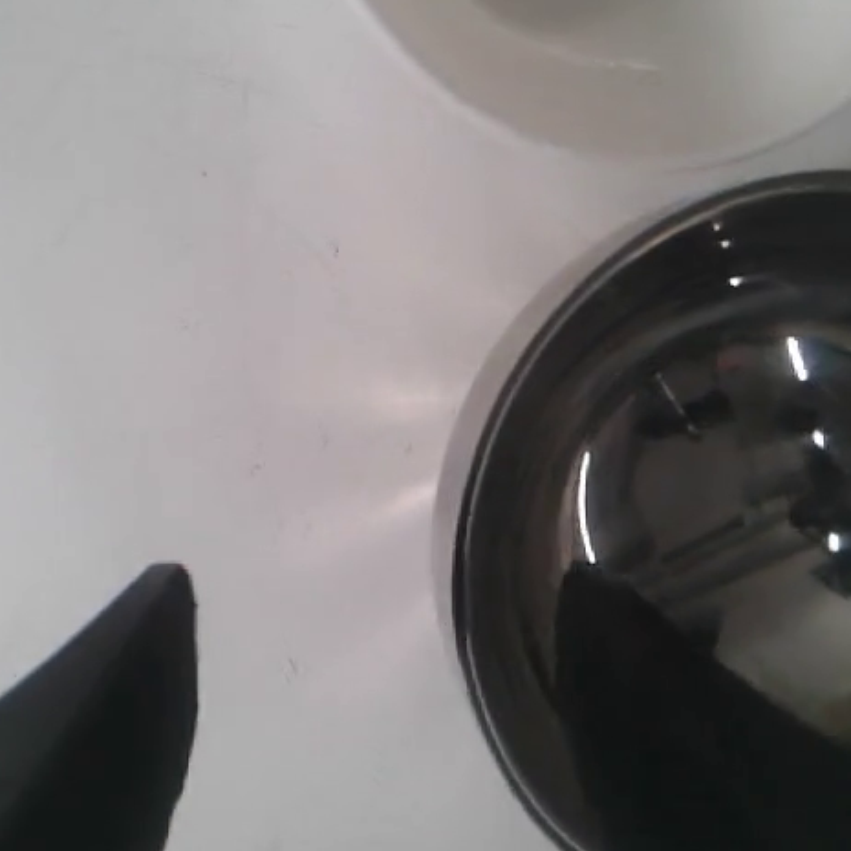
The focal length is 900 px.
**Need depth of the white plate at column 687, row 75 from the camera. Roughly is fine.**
The white plate at column 687, row 75 sits about 178 mm away.

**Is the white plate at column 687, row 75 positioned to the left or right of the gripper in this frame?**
Right, I think.

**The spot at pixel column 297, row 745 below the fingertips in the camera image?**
Yes.

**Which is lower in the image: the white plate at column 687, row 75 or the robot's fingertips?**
In the image, the robot's fingertips appear lower than the white plate at column 687, row 75.

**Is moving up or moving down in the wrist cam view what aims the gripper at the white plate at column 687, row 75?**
In the picture, up.

